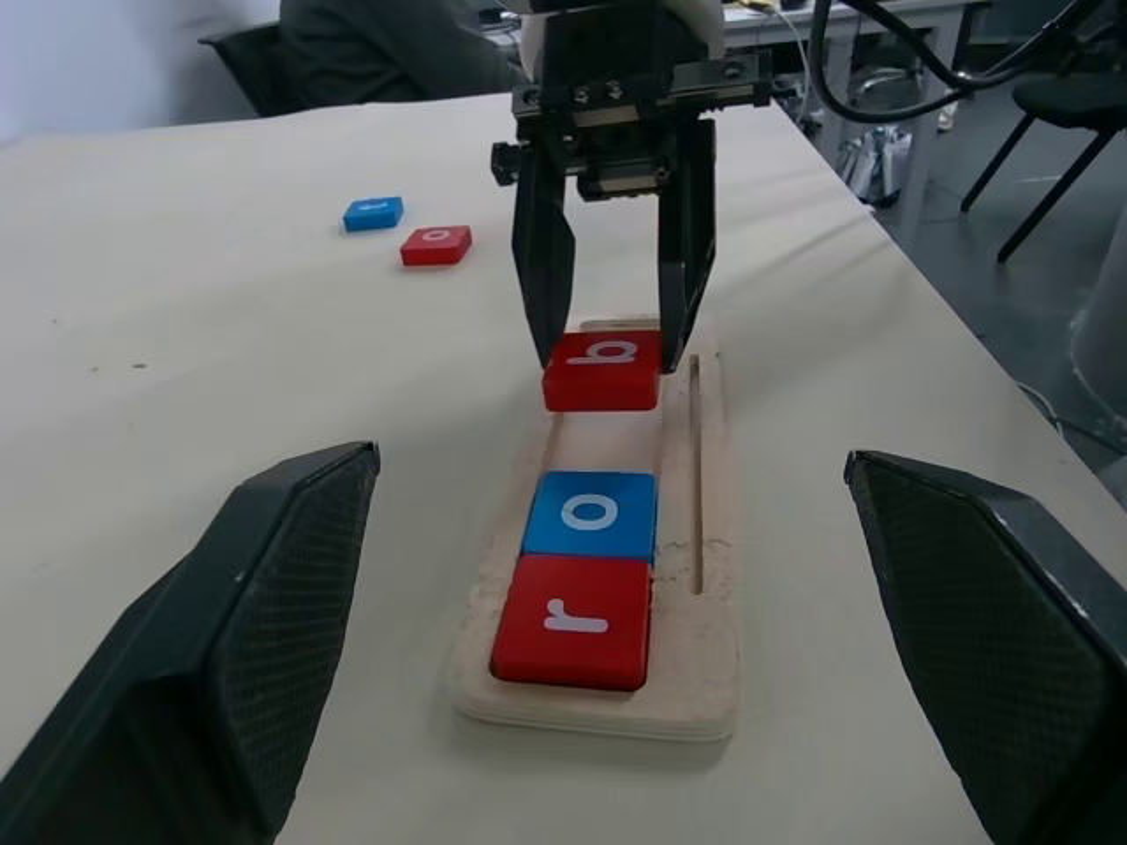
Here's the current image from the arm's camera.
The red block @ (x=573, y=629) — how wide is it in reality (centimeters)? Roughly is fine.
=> approx. 3 centimeters
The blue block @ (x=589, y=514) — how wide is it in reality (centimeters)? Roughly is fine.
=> approx. 3 centimeters
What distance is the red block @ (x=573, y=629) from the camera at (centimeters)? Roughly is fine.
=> approx. 14 centimeters
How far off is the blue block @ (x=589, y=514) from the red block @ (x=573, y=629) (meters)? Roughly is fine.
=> approx. 0.03 meters
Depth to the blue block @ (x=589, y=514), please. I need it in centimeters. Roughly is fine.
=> approx. 16 centimeters
